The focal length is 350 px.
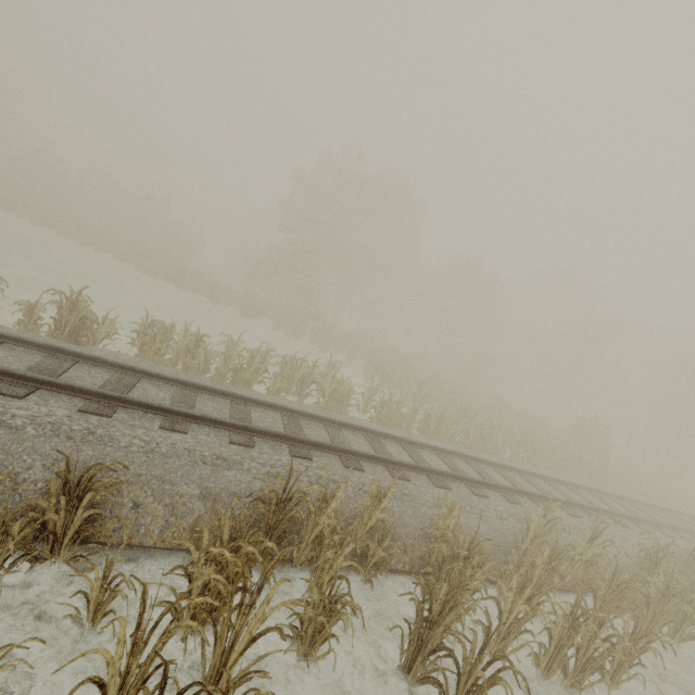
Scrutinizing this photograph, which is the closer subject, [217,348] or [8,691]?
[8,691]

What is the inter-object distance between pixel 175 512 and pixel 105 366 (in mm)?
4109

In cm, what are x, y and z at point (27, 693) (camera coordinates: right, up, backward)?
(-293, -317, -318)

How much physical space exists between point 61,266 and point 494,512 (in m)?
24.7

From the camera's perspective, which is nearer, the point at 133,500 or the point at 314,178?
the point at 133,500

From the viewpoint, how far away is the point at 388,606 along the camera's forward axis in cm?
560

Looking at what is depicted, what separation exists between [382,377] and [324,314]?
9506mm

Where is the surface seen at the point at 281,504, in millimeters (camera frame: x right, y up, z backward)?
(-927, -2214, -4902)

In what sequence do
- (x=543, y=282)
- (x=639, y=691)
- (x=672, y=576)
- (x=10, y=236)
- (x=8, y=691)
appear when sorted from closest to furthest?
(x=8, y=691)
(x=639, y=691)
(x=672, y=576)
(x=10, y=236)
(x=543, y=282)

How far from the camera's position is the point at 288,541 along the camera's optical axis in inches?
213

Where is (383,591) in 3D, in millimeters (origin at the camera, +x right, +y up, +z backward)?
(602, -4031, -5746)

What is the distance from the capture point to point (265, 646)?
14.4 feet

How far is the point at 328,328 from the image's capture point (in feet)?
85.2

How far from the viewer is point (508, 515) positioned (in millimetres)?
8562

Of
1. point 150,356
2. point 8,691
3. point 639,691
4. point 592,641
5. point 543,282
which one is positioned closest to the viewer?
point 8,691

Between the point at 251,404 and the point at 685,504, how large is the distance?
2590 cm

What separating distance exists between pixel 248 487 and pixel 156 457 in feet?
4.98

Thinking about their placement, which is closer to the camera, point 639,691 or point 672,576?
point 639,691

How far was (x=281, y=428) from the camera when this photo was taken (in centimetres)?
802

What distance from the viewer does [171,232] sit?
33781mm

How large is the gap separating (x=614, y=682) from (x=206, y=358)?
11.4 m

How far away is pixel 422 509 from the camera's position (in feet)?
24.0
